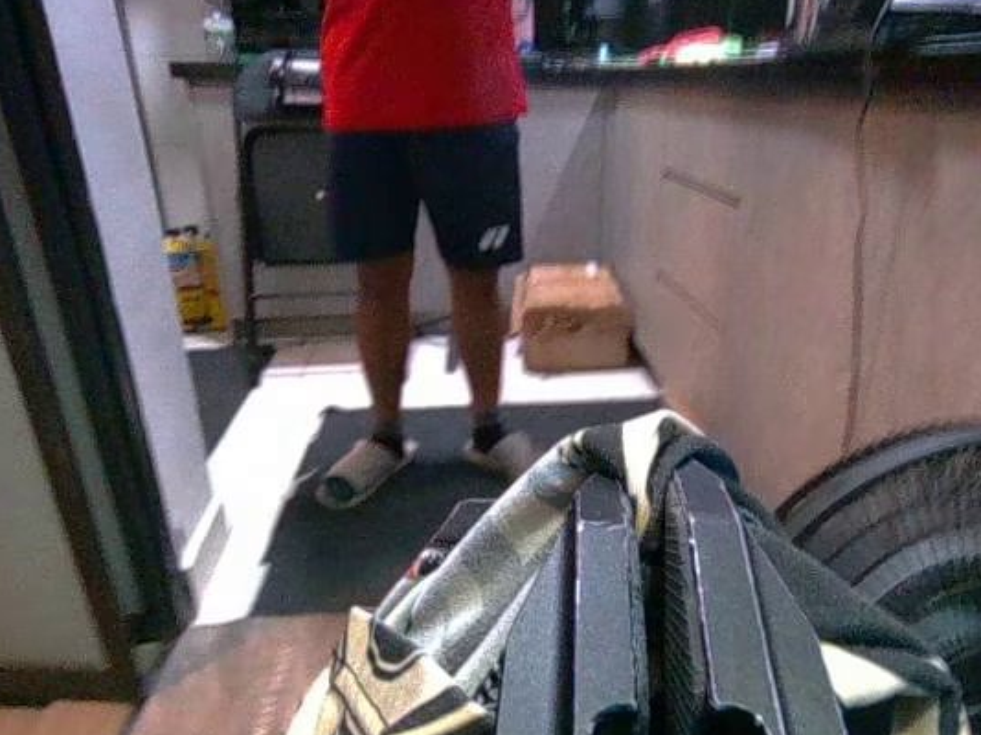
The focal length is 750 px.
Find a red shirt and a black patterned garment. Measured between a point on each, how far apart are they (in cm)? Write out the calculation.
Red shirt: pixel (397, 8), depth ≈ 114.7 cm
Black patterned garment: pixel (397, 719), depth ≈ 9.8 cm
Gap in the image plane ≈ 66.2 cm
Depth gap = 114.7 - 9.8 = 104.9 cm
Distance = √(gap in the image plane² + depth gap²) = √(66.2² + 104.9²) = 124.0 cm
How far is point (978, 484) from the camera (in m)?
0.415
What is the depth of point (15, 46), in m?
0.794
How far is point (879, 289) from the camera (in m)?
0.914
